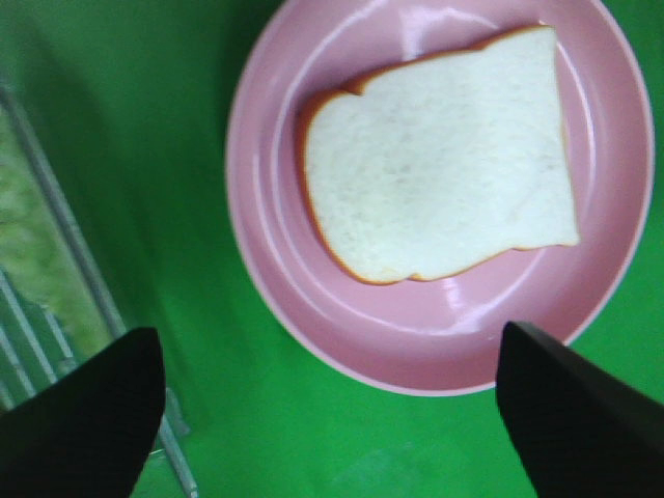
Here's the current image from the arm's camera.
Q: I'd like the distance from the camera to the green cloth at [122, 82].
A: about 0.215 metres
Q: I'd like the distance from the camera to the bread slice.
A: about 0.228 metres
Q: Could you tell me the width of the bread slice?
A: about 0.125 metres
